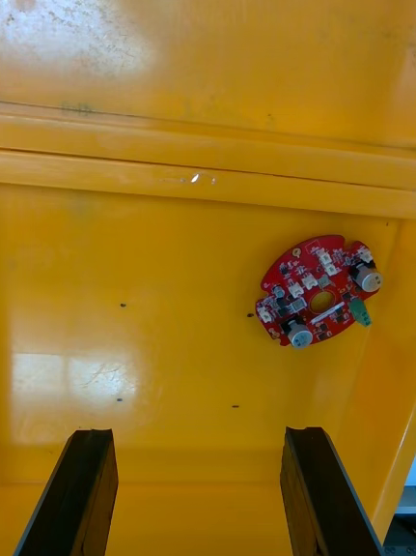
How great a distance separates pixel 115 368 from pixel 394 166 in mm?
235

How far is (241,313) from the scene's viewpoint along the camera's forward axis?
28.8 centimetres

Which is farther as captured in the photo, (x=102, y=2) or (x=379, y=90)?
(x=379, y=90)

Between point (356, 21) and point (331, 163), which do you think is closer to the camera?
point (331, 163)

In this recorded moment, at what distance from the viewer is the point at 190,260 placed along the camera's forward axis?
26.7 cm

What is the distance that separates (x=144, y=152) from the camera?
0.176 meters

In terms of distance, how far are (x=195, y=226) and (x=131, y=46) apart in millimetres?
115

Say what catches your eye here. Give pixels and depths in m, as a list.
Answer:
- round red circuit board (318, 292): 0.277 m

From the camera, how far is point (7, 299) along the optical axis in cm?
26.6

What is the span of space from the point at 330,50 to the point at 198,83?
0.083 m

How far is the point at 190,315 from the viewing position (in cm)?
28.5

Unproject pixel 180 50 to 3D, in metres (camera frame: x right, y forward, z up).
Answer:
(-0.016, 0.217, 0.134)

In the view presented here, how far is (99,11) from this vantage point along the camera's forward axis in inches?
8.08

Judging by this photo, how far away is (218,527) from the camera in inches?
12.78

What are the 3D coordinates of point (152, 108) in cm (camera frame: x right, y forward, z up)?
(-3.4, 22.8, 10.4)

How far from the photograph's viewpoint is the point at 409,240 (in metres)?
0.265

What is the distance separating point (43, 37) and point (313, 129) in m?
0.170

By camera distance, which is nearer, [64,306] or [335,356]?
[64,306]
